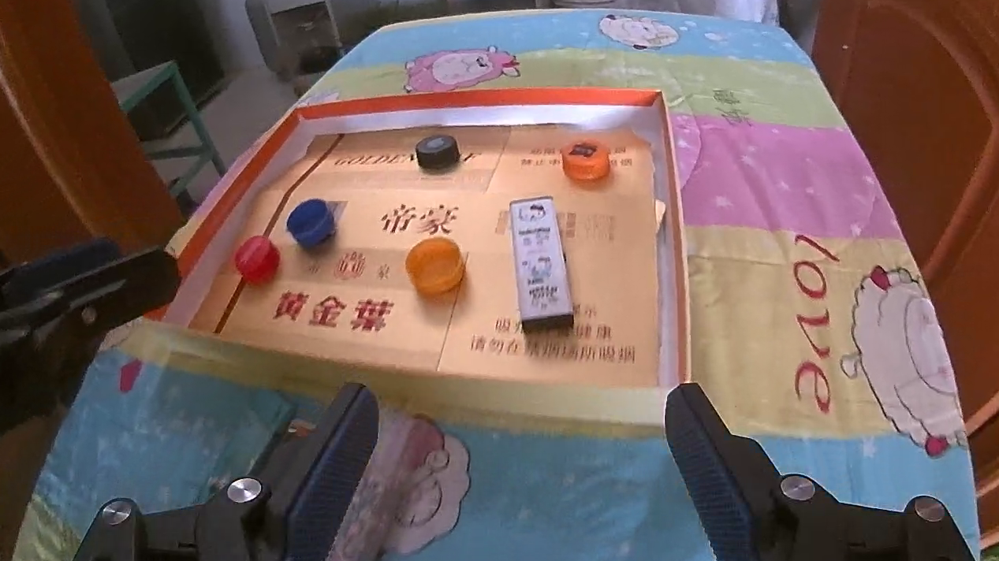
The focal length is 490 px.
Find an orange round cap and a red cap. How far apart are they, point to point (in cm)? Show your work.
Orange round cap: pixel (436, 264), depth ≈ 25.4 cm
Red cap: pixel (256, 260), depth ≈ 27.0 cm
Gap across the image ≈ 12.0 cm
Depth gap = 27.0 − 25.4 = 1.6 cm
Total distance = √(gap across the image² + depth gap²) = √(12.0² + 1.6²) = 12.1 cm
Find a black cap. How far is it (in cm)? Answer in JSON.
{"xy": [436, 154], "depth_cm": 32.0}
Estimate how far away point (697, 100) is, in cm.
37.1
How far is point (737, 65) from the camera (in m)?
0.415
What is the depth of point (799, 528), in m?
0.061
